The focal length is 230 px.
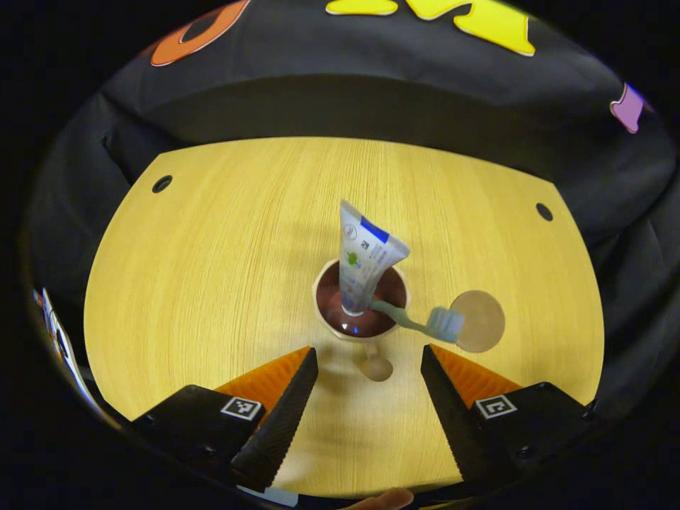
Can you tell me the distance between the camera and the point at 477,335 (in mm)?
202

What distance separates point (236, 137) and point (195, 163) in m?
0.10

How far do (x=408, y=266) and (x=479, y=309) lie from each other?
0.10 m

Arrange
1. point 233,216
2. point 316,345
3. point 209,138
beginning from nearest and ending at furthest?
point 316,345 → point 233,216 → point 209,138

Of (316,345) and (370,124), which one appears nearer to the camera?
(316,345)

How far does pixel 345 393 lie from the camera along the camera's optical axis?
0.18 metres

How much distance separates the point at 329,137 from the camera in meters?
0.35

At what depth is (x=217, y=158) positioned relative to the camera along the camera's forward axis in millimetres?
323

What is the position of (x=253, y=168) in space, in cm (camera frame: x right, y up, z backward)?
(-13.7, 14.8, -30.7)

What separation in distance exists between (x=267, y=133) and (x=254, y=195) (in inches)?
7.01

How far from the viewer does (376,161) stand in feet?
1.03

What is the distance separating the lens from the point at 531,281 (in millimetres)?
228

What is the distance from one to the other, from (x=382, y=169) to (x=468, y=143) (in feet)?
0.65

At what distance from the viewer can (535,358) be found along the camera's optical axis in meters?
0.18

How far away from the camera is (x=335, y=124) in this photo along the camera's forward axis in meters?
0.33

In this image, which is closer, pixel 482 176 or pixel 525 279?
pixel 525 279

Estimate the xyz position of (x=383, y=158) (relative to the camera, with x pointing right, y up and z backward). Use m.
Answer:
(0.063, 0.171, -0.318)

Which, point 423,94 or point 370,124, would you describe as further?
point 370,124

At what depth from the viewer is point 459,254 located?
245 millimetres

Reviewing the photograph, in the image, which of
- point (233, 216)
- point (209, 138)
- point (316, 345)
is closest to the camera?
point (316, 345)

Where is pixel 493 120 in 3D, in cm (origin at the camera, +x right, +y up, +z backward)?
(25.5, 27.7, -26.1)

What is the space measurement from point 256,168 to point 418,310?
312mm

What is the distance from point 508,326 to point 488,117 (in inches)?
15.09
